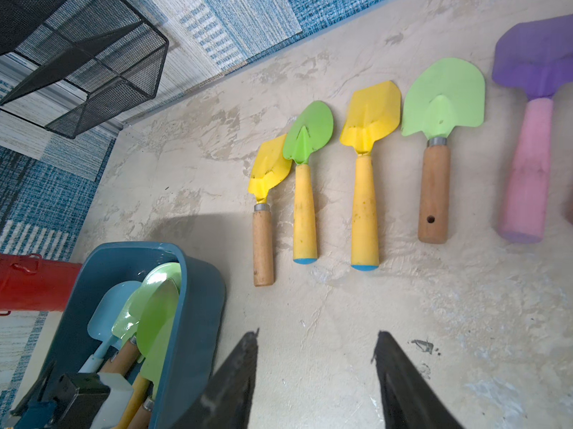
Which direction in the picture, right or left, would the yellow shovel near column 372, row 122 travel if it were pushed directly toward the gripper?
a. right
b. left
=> b.
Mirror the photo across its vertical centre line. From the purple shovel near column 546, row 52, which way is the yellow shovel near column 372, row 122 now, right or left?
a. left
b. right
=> b.
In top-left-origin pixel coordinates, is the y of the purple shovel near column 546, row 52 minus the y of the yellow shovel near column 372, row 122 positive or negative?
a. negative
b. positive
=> a.
